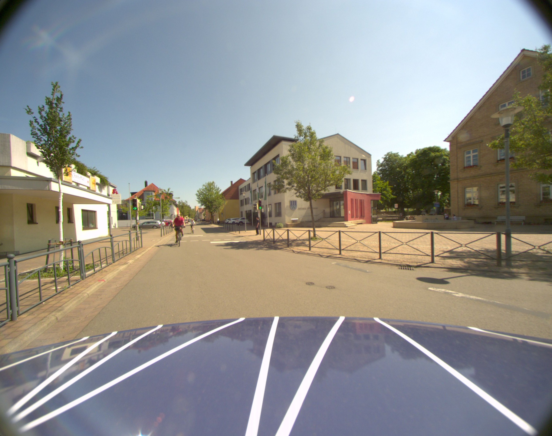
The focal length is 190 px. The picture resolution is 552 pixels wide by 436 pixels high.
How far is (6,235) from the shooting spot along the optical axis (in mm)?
8352

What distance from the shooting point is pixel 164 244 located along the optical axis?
1271 centimetres

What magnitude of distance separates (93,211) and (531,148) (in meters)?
26.9

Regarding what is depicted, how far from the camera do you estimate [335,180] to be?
11201 millimetres

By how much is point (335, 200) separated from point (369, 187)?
806 centimetres

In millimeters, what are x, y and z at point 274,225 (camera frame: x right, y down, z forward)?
(-342, 761, 28571)

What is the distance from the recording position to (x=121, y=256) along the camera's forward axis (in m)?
7.54

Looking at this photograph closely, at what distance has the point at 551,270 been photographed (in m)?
5.63

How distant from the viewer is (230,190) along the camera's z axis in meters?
57.0

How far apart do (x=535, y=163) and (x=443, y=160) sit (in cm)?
3307

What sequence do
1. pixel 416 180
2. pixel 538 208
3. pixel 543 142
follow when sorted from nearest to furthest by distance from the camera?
pixel 543 142
pixel 538 208
pixel 416 180

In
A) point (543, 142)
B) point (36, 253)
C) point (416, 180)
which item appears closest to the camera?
point (543, 142)

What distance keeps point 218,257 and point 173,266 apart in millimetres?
1950

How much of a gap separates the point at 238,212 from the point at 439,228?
1919 inches

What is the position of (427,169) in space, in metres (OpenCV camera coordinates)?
(26.92, -8.92, 34.57)

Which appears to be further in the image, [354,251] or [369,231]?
[369,231]

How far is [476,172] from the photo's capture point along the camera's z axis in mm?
20443

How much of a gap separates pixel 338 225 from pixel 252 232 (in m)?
9.86

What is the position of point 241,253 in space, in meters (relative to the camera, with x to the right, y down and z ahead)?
(-1.76, 1.64, 9.49)

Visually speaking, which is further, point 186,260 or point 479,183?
point 479,183

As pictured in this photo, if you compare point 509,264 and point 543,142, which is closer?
point 509,264

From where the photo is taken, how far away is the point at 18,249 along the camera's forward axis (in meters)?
8.65

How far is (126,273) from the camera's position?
631 cm
